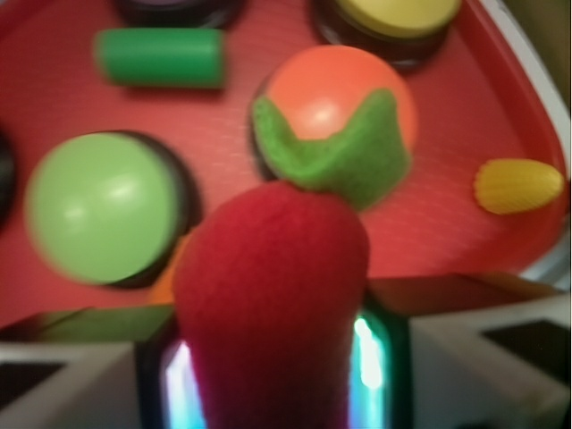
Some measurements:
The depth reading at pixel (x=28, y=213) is 0.16 meters.
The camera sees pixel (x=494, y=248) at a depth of 0.16 meters.
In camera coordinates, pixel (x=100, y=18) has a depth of 0.17 meters.
